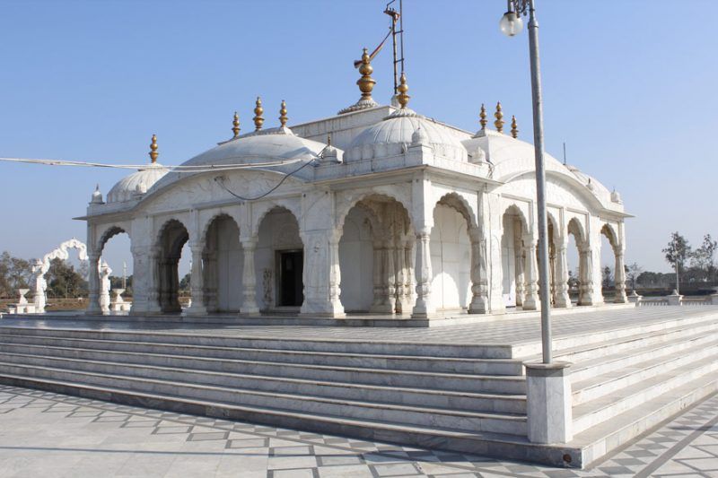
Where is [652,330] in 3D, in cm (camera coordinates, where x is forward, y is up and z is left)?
(1193, -168, -536)

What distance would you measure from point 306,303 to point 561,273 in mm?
8073

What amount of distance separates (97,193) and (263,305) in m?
7.27

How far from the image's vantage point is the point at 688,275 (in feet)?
212

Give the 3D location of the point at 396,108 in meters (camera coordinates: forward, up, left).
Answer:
(18.20, 3.66, -1.04)

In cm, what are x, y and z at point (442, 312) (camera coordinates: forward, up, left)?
(1574, -178, -203)

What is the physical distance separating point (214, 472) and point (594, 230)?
17671 mm

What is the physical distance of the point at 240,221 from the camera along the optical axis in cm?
1625

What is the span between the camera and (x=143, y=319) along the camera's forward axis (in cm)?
1758

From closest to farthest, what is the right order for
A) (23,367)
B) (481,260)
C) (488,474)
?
(488,474) → (23,367) → (481,260)

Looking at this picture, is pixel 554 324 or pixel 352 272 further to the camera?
pixel 352 272

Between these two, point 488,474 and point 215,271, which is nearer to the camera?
point 488,474

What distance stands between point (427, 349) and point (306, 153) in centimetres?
851

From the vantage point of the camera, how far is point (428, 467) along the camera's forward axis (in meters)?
5.93

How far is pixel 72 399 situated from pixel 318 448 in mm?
5419

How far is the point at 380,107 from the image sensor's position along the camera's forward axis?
18188mm

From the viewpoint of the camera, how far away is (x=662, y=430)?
282 inches

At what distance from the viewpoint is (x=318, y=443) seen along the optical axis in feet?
22.8

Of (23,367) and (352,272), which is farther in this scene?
(352,272)

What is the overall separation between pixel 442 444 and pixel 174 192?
13204 mm

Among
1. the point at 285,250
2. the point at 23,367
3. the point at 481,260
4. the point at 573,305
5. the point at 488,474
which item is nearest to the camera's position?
the point at 488,474

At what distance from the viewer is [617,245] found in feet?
75.6

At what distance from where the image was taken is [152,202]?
1855 centimetres
